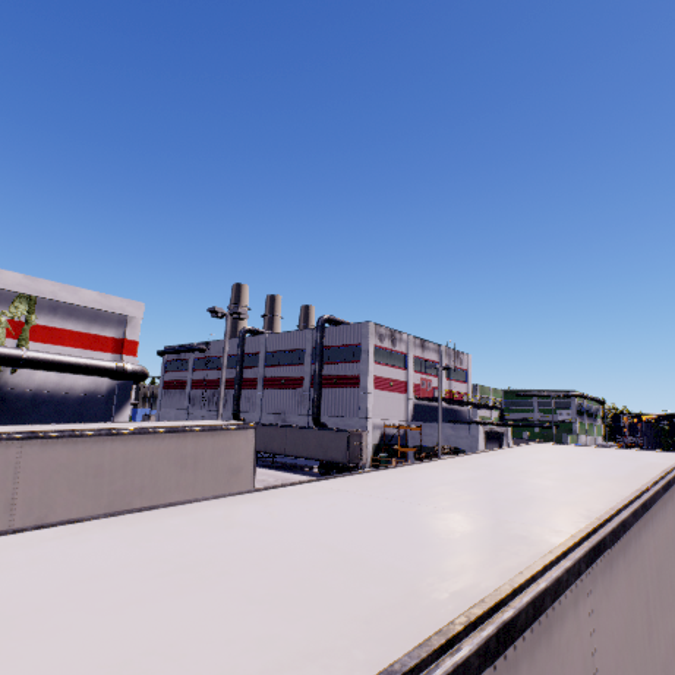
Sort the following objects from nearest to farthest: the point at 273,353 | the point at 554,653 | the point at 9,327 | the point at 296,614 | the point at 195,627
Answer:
the point at 195,627
the point at 296,614
the point at 554,653
the point at 9,327
the point at 273,353

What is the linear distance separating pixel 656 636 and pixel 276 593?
15.7 ft

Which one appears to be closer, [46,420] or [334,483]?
[334,483]

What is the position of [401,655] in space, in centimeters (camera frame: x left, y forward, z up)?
(-22, 175, -114)

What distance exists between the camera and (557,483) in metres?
5.60

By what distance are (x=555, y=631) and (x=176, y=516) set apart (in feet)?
8.43

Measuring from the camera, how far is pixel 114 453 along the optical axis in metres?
12.6

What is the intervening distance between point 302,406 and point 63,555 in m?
52.1

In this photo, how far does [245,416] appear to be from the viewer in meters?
60.0

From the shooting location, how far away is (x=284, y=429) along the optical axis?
44.7 metres

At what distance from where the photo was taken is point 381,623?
199 centimetres

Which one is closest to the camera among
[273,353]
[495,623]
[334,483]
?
[495,623]

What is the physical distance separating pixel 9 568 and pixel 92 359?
25.5m

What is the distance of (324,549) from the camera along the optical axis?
2.90 m

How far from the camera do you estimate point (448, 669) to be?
6.03ft

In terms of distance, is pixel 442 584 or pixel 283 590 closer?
pixel 283 590

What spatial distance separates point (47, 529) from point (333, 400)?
4880 cm

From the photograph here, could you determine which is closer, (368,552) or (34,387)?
(368,552)

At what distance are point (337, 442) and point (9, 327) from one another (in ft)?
85.6

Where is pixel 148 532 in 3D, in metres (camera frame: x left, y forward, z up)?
(1.28, 3.09, -1.32)

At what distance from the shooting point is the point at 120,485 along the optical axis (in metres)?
12.7

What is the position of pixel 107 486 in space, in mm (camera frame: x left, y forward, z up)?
(6337, 12413, -4122)

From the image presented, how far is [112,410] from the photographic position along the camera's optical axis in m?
26.8
